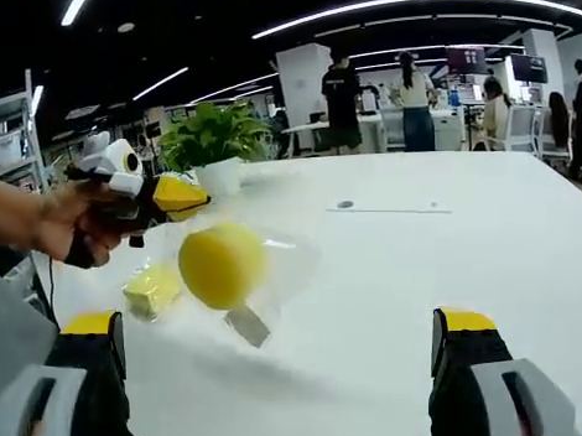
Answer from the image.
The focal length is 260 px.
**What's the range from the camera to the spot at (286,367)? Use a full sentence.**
From the viewpoint of this photo, the spot at (286,367) is 9.7 inches away.

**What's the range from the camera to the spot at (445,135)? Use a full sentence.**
From the viewpoint of this photo, the spot at (445,135) is 102.8 inches away.

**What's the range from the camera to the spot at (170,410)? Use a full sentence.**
From the viewpoint of this photo, the spot at (170,410) is 7.7 inches away.

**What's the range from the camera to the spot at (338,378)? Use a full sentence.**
From the viewpoint of this photo, the spot at (338,378) is 8.7 inches away.

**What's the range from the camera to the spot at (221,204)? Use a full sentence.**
From the viewpoint of this photo, the spot at (221,204) is 31.8 inches away.

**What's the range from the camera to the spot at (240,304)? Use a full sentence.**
From the viewpoint of this photo, the spot at (240,304) is 7.6 inches away.

